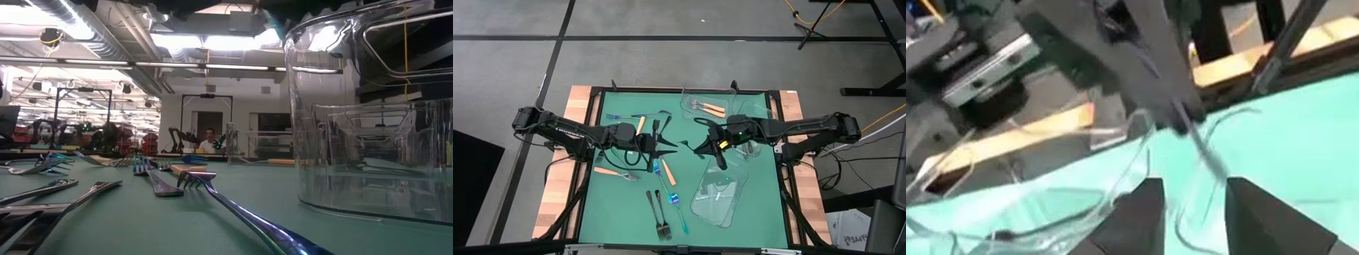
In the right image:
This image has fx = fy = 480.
Depth-wise, which is further back, the spot at pixel (912, 27) or the spot at pixel (1083, 207)?
A. the spot at pixel (1083, 207)
B. the spot at pixel (912, 27)
B
Depth-wise, which is further back, the spot at pixel (1087, 230) or the spot at pixel (912, 141)?
A. the spot at pixel (912, 141)
B. the spot at pixel (1087, 230)
A
Depth-wise, which is further back, the spot at pixel (932, 92) or the spot at pixel (1026, 161)?
A. the spot at pixel (932, 92)
B. the spot at pixel (1026, 161)
B
